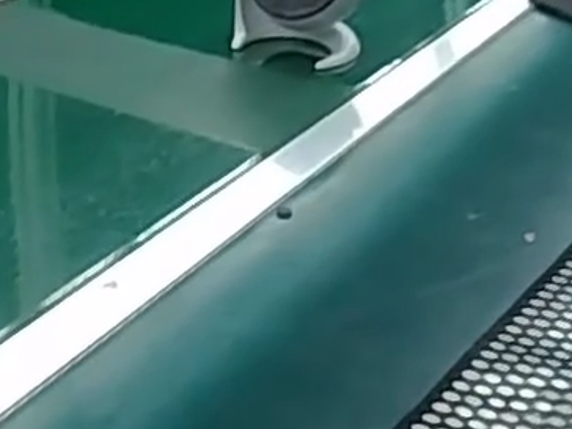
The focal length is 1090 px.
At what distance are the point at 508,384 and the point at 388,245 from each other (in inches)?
5.88

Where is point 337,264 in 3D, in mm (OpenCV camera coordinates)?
(31, 32, 686)

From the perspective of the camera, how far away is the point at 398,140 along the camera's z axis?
2.854ft

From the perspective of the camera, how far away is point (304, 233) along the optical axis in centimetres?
71.5

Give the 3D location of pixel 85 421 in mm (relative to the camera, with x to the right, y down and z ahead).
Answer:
(-96, 100, 515)

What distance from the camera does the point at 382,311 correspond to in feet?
2.114

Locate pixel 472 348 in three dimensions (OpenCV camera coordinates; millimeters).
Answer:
(101, 74, 611)

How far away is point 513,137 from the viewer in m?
0.904

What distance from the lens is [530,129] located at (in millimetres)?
914

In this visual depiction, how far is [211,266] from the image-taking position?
2.178 ft

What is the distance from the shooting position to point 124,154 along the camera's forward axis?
2.649ft

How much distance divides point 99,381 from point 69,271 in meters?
0.123

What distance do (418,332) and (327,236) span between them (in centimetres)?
11.1

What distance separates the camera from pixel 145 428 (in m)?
0.515

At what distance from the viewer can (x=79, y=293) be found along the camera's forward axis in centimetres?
62.4

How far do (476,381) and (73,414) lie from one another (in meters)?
0.215

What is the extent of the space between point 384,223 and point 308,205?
54 millimetres
